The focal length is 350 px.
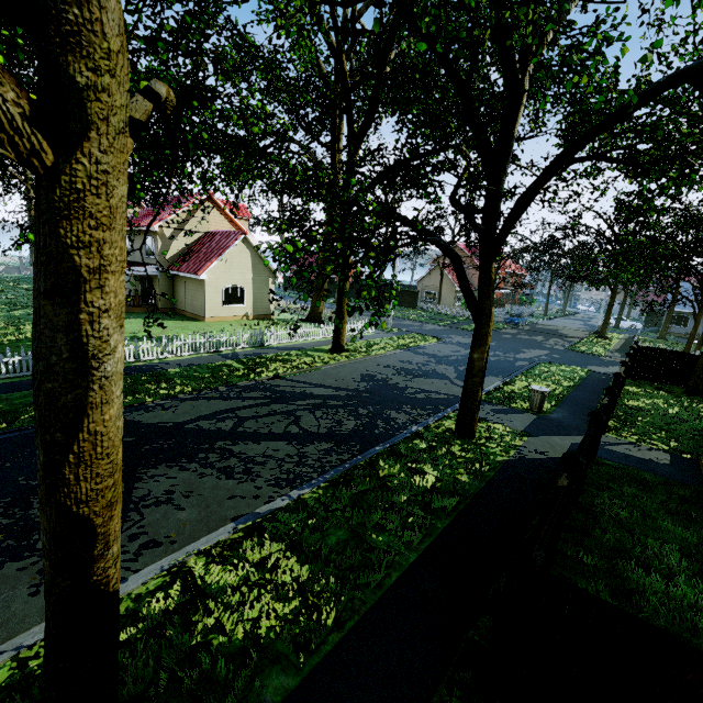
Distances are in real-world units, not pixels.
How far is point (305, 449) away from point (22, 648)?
6183 millimetres

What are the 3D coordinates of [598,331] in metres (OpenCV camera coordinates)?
(28.30, -2.33, 40.34)

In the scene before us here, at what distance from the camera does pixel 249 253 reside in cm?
2675

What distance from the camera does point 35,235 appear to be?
7.52 feet

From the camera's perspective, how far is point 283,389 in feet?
46.7

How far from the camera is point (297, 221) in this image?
12570 mm

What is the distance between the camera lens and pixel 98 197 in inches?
89.6

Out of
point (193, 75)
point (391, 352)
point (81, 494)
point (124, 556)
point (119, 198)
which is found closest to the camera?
point (119, 198)

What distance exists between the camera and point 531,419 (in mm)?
13250

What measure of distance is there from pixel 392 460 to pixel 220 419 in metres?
5.57

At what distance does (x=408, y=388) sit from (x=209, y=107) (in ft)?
39.7

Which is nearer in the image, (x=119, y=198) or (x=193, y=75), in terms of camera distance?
(x=119, y=198)

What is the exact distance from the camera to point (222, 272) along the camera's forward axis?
25453mm

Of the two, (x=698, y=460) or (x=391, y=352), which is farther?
(x=391, y=352)

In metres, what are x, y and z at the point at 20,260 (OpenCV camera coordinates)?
(-42.72, -11.69, 45.34)

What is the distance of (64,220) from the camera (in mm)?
2203

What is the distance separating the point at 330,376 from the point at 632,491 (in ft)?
37.2

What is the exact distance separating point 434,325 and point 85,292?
35016 millimetres

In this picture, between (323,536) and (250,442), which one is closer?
(323,536)

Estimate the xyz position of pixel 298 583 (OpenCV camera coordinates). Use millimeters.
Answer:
(-851, 3713, 5617)

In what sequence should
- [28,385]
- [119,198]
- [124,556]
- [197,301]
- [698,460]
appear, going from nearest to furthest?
[119,198] → [124,556] → [698,460] → [28,385] → [197,301]

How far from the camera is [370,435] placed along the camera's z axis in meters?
11.0

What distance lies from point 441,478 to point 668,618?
4458 millimetres
